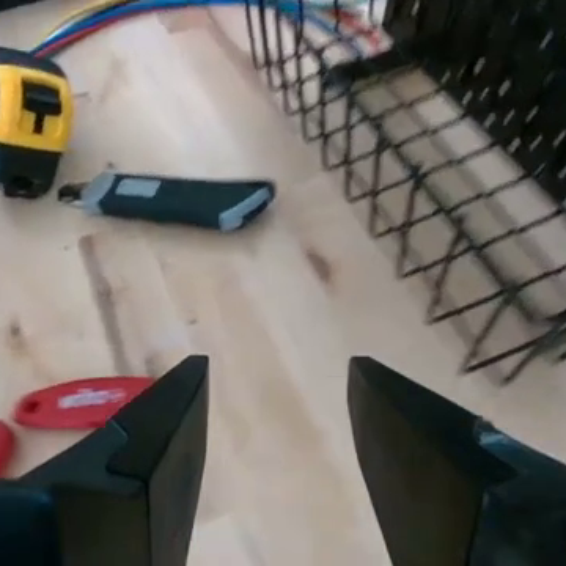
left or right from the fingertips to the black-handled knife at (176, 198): left
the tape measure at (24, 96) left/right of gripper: left
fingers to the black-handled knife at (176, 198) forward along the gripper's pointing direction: 23.2 cm
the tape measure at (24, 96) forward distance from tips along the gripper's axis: 24.2 cm
